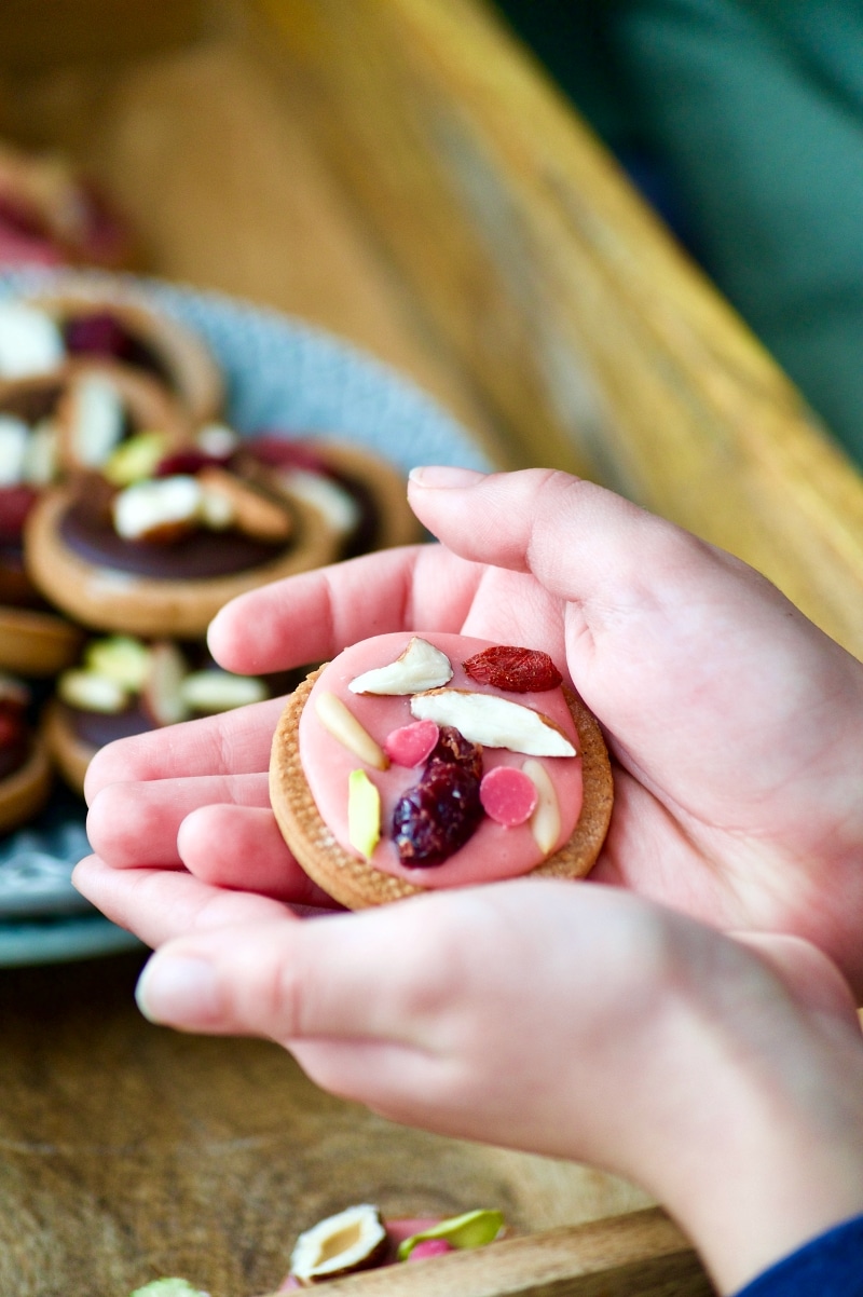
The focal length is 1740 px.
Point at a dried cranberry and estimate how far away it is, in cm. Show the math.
Location: (437, 815)
Edge pixels: (406, 864), (465, 766)
Apparent span = sqrt((465 - 406)**2 + (864 - 766)**2) = 114 px
Physical span ~ 1.7 cm
Distance = focal length * physical span / apparent span = 1740 * 1.7 / 114 = 25.9 cm
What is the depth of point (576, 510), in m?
0.282
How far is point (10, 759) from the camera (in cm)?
37.0
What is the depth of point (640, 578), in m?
0.275
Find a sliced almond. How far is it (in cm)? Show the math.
Location: (493, 721)
Edge pixels: (412, 698), (574, 749)
Apparent span = sqrt((574 - 412)**2 + (749 - 698)**2) = 170 px
Physical span ~ 2.7 cm
Distance = focal length * physical span / apparent span = 1740 * 2.7 / 170 = 27.6 cm
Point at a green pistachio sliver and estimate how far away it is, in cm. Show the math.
Location: (459, 1231)
Edge pixels: (399, 1246), (503, 1220)
Apparent span = sqrt((503 - 399)**2 + (1246 - 1220)**2) = 107 px
Physical span ~ 1.8 cm
Distance = focal length * physical span / apparent span = 1740 * 1.8 / 107 = 29.3 cm
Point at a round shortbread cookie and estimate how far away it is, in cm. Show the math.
Location: (392, 887)
Edge pixels: (277, 817), (610, 807)
Apparent span = sqrt((610 - 277)**2 + (817 - 807)**2) = 333 px
Physical span ~ 5.1 cm
Distance = focal length * physical span / apparent span = 1740 * 5.1 / 333 = 26.6 cm
